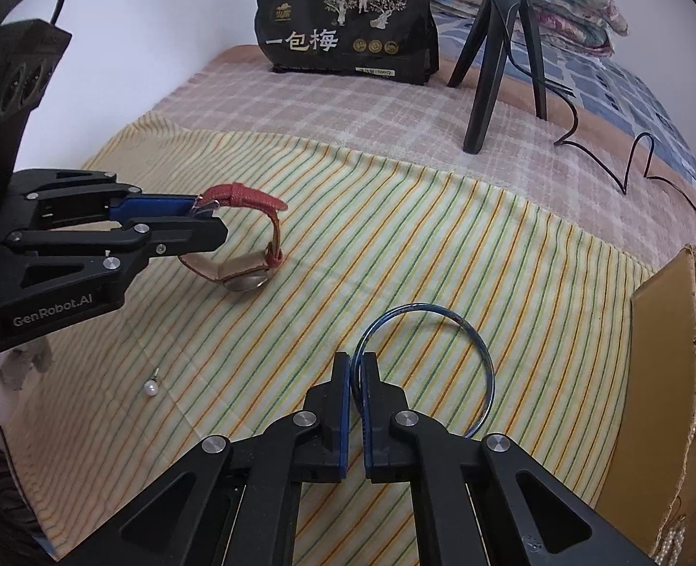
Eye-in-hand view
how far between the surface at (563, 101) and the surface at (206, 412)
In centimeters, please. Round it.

roughly 48 cm

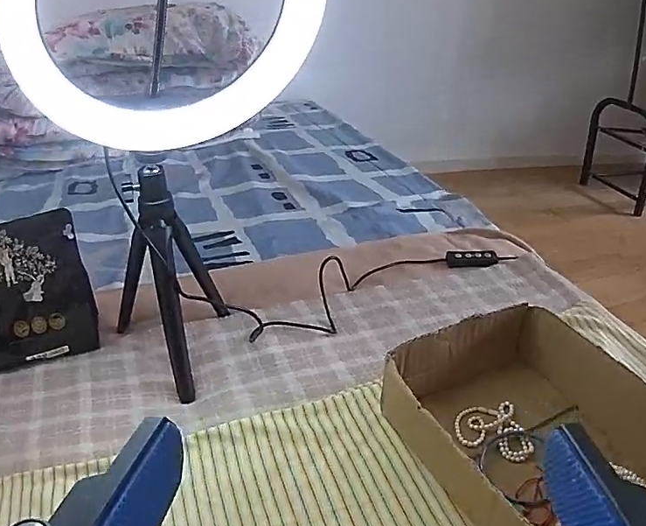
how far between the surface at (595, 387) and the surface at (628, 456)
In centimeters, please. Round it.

roughly 7 cm

